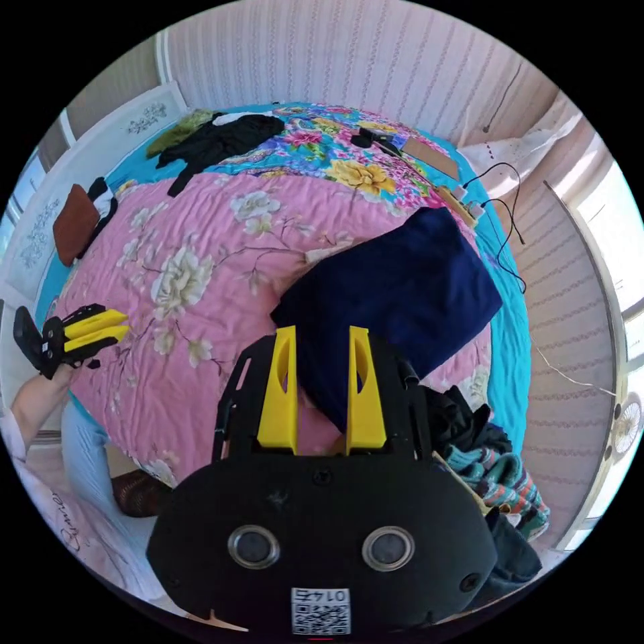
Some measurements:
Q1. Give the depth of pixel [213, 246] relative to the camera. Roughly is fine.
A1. Its depth is about 32 cm.

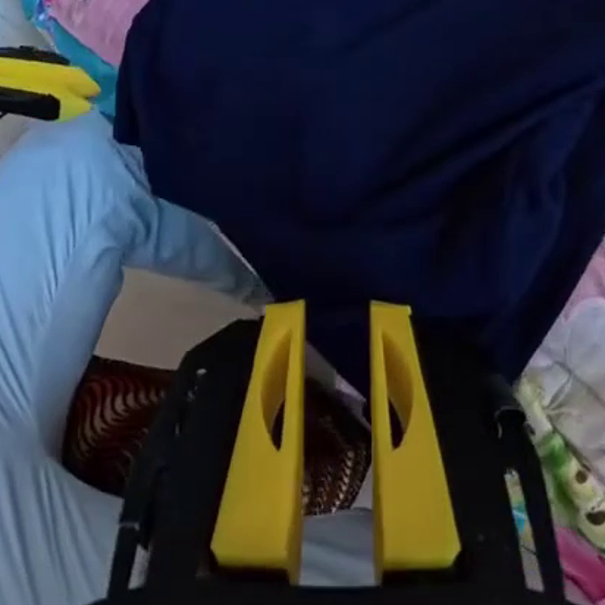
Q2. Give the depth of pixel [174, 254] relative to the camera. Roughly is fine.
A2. Its depth is about 50 cm.

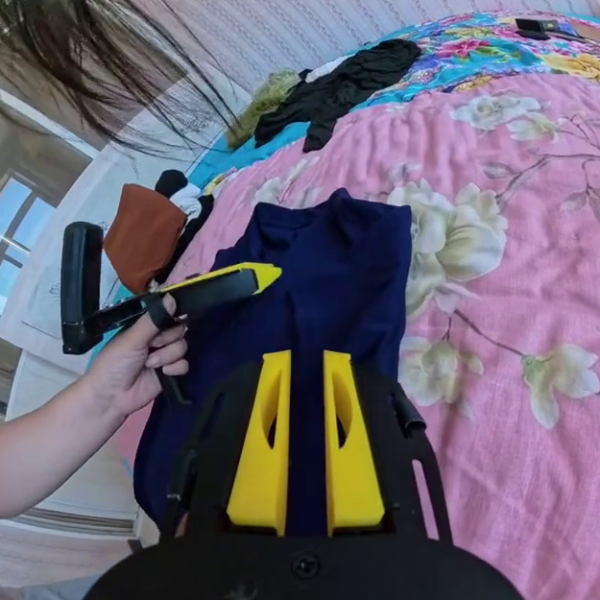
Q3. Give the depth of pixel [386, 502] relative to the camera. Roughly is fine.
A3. Its depth is about 5 cm.

